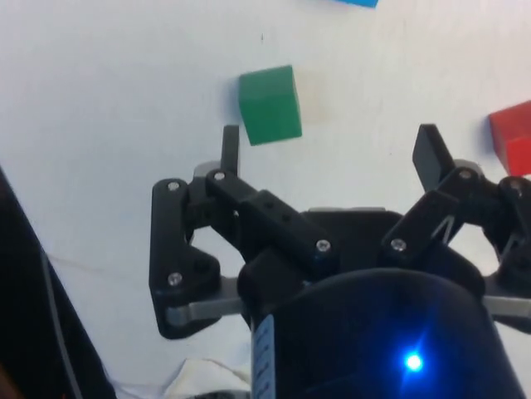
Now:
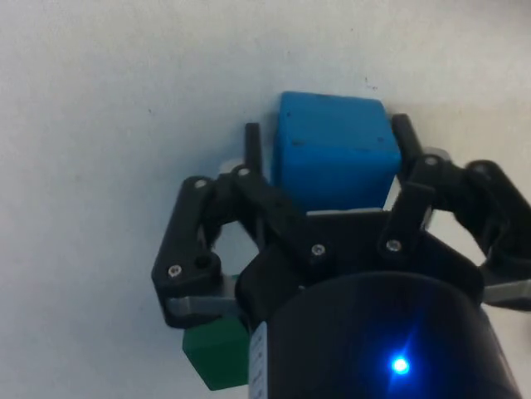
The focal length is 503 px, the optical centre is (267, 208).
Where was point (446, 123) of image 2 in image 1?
out of view
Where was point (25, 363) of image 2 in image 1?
[107, 139]
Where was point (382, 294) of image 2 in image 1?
on the gripper
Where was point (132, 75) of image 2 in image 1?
out of view
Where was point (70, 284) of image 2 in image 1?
[156, 65]
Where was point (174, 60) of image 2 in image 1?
out of view
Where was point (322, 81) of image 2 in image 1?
out of view
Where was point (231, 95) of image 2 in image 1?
out of view
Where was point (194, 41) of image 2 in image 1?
out of view
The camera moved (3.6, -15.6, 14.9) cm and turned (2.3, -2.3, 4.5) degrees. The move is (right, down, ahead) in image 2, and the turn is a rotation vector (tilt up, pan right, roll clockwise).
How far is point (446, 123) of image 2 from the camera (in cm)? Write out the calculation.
Same point in image 1: out of view, so can't triangulate
Estimated depth ~ 26.2 cm
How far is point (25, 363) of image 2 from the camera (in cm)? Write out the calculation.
Same point in image 1: (107, 139)
Lens distortion: small
Without the rotation = (107, 139) rotated by (-2.3, 2.3, -4.5) degrees = (126, 172)
Disparity in y = 172 - 363 = -191 px
Pixels from centre = 172 - 208 = -36 px
Depth = (focal length * move down - pixels from centre * move ahead) / disparity = (503 * (-15.6) - (-36) * 14.9) / (-191) = (-7846.8 - (-536.4)) / (-191) = -7310.4 / (-191) = 38.3 cm
